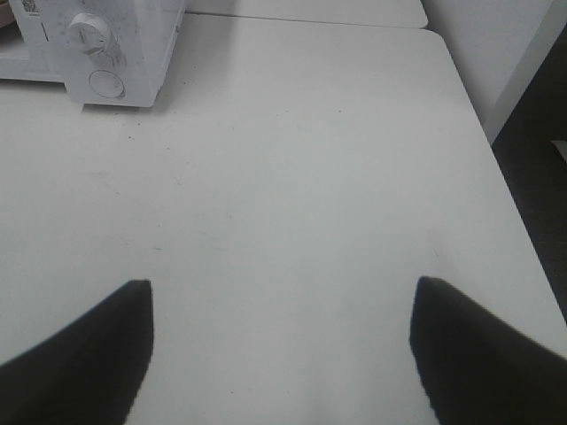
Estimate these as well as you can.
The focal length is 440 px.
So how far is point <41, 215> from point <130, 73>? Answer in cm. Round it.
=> I'd say 17 cm.
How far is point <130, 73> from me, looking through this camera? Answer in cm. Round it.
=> Looks like 47 cm.
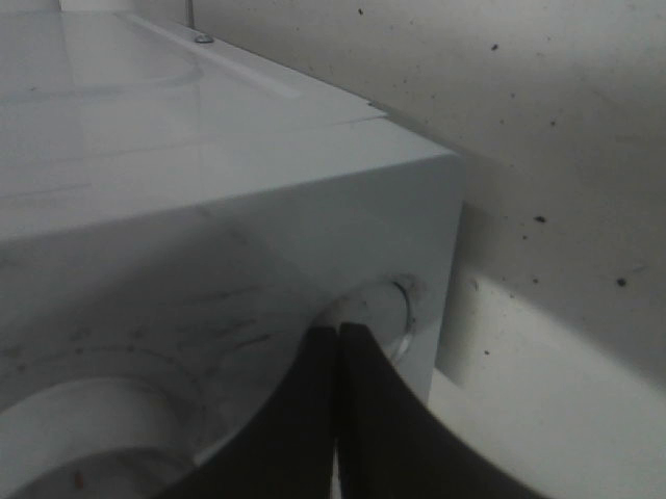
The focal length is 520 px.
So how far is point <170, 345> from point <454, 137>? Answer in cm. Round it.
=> I'd say 10 cm.
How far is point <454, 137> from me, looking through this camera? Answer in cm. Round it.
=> Looks like 15 cm.
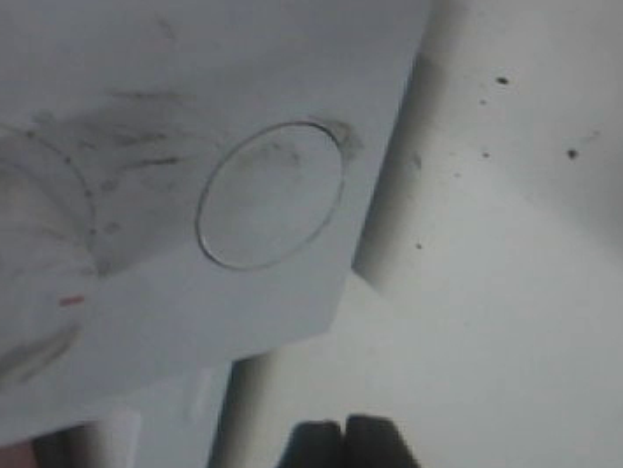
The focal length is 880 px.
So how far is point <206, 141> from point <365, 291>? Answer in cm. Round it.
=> I'd say 8 cm.
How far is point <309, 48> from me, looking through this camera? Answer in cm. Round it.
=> Looks like 17 cm.
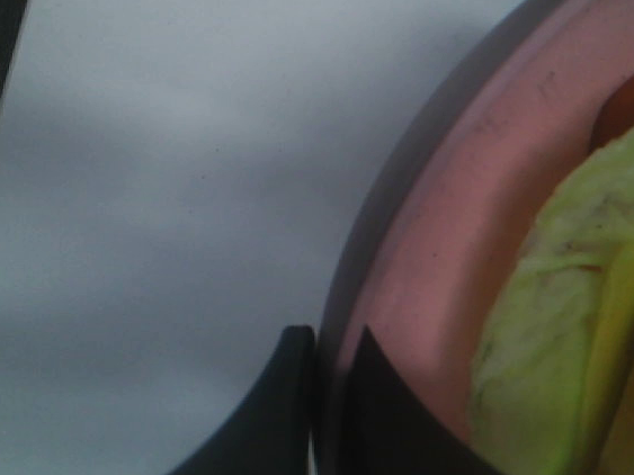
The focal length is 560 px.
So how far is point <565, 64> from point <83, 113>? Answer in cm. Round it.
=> I'd say 16 cm.
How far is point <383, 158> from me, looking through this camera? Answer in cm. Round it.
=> Looks like 25 cm.
